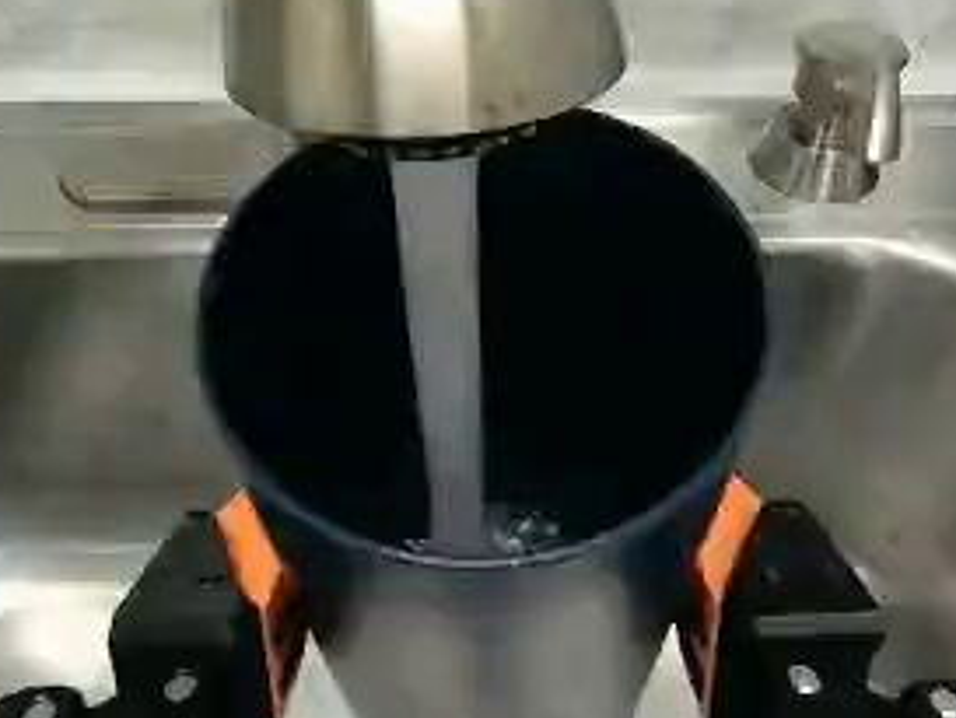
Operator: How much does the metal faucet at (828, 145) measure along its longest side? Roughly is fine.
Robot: Approximately 0.07 meters
